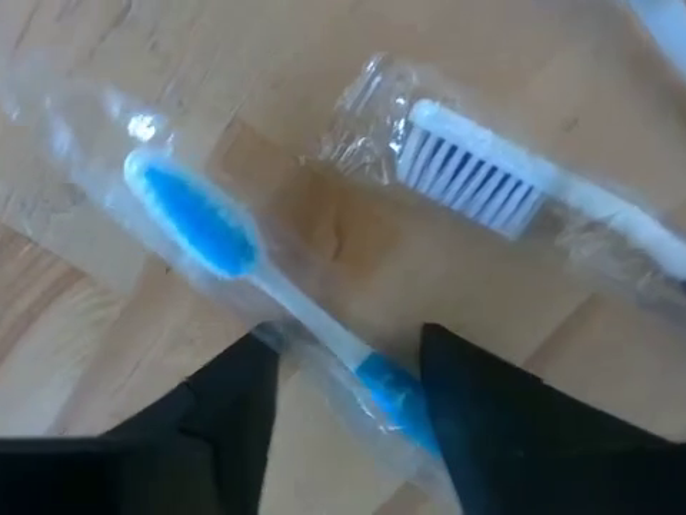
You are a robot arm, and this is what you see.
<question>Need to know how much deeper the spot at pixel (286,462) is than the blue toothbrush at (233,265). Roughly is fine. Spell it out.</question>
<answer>twenty-three millimetres</answer>
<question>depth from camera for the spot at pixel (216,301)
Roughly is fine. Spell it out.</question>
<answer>ninety-eight millimetres</answer>
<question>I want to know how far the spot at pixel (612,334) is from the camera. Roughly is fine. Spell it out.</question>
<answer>one hundred four millimetres</answer>
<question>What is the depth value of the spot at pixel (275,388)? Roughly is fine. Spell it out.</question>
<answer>ninety-eight millimetres</answer>
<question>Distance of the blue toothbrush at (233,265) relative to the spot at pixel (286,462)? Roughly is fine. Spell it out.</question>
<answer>fifty-five millimetres</answer>
